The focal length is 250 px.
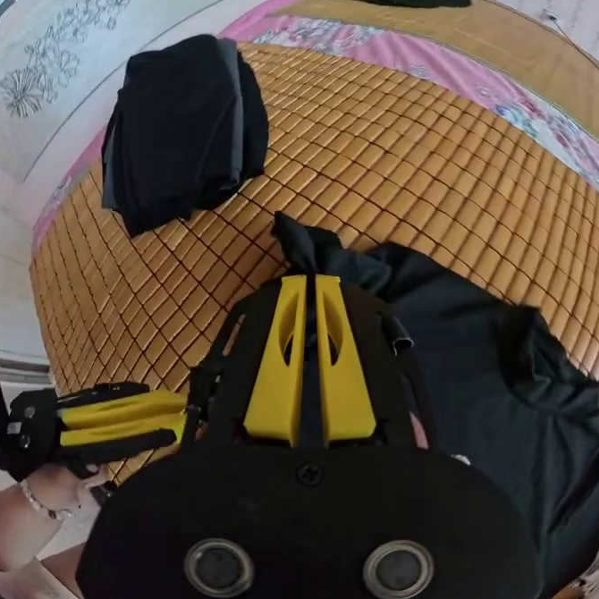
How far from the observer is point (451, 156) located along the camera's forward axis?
0.30 m

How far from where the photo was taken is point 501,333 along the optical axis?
9.05 inches

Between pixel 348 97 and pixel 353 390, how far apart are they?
0.51m

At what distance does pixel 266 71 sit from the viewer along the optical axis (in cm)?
43.4

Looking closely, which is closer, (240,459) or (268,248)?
(240,459)

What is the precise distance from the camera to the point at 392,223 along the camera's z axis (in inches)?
11.89

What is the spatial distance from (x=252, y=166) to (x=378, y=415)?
1.259 feet

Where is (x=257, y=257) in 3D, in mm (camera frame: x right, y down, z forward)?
(-58, -57, 333)

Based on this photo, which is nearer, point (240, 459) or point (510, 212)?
point (240, 459)

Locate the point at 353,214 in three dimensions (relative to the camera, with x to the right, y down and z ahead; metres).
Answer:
(0.072, -0.113, 0.317)

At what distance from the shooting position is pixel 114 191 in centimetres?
35.6

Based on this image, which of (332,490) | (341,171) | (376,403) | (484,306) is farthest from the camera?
(341,171)

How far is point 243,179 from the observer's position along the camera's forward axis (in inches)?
14.07

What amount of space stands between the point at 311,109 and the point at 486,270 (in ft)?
1.30

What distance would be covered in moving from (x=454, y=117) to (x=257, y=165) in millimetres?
357

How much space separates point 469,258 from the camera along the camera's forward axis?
27.2 cm

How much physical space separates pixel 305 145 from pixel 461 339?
36.0 cm

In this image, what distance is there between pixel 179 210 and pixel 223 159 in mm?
111

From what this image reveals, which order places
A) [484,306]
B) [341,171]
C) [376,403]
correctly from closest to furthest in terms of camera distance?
[376,403]
[484,306]
[341,171]

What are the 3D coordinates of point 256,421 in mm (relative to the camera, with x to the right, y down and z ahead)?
(-12, 34, 64)

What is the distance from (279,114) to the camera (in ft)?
1.27

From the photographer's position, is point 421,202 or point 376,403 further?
point 421,202

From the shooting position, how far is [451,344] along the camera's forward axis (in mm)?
242
